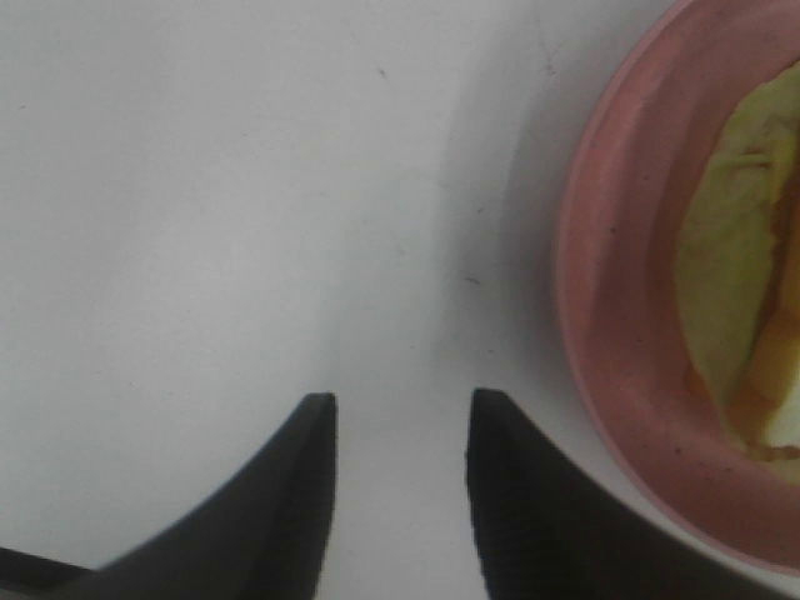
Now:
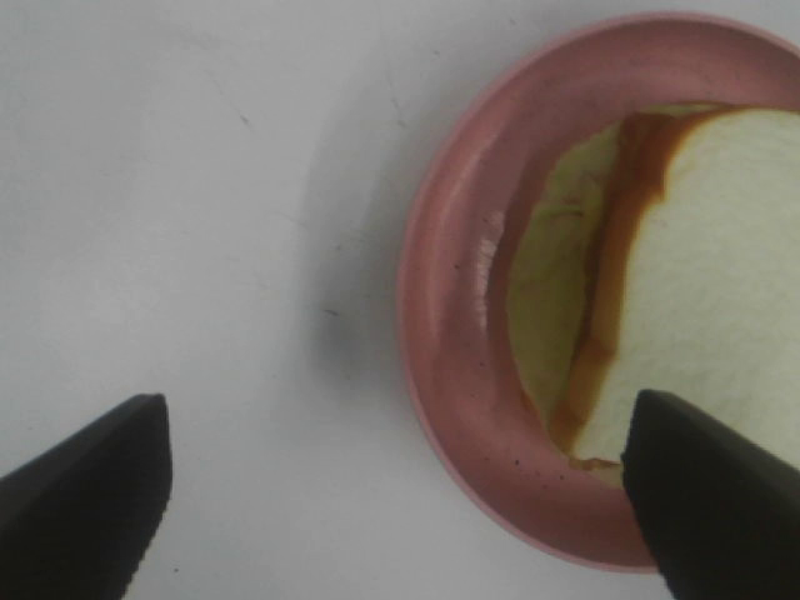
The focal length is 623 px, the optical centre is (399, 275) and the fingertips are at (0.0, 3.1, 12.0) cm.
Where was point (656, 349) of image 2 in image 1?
out of view
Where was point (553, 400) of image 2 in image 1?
[730, 380]
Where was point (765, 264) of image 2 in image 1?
out of view
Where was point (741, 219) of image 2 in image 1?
out of view
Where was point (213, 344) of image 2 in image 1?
[354, 314]
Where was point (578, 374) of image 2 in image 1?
[763, 350]
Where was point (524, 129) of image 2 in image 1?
[694, 72]
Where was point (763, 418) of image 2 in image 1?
out of view
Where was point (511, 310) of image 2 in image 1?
[681, 278]
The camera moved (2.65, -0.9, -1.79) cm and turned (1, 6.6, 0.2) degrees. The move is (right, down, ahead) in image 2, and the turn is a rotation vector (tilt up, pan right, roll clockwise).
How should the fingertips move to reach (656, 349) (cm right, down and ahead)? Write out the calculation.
In image 1: out of view, so can't triangulate
Depth ≈ 21.1 cm
Right of the camera = (x - centre x) * depth / focal length = (656 - 399) * 21.1 / 623 = 8.7 cm
Down from the camera = (y - centre y) * depth / focal length = (349 - 275) * 21.1 / 623 = 2.5 cm
Offset = (right, down, depth) - fingertips = (8.7, 2.5, 21.1) - (0.0, 3.1, 12.0) = (8.7, -0.6, 9.1) cm
Would the fingertips close on that exact spot? no
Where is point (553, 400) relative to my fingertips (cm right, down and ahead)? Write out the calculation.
In image 1: (730, 380)
Lens distortion: small
Without the rotation = (730, 380) rotated by (-1, -6.6, -0.2) degrees = (644, 385)
Disparity in x = 644 - 553 = 91 px
Pixels from centre = 644 - 399 = 245 px
Depth = (focal length * move right - pixels from centre * move ahead) / disparity = (623 * 2.65 - 245 * (-1.79)) / 91 = (1650.95 - (-438.55)) / 91 = 2089.5 / 91 = 23.0 cm
Right of the camera = (x - centre x) * depth / focal length = (553 - 399) * 23.0 / 623 = 5.7 cm
Down from the camera = (y - centre y) * depth / focal length = (400 - 275) * 23.0 / 623 = 4.6 cm
Offset = (right, down, depth) - fingertips = (5.7, 4.6, 23.0) - (0.0, 3.1, 12.0) = (5.7, 1.5, 11.0) cm
Would the fingertips close on that exact spot? no
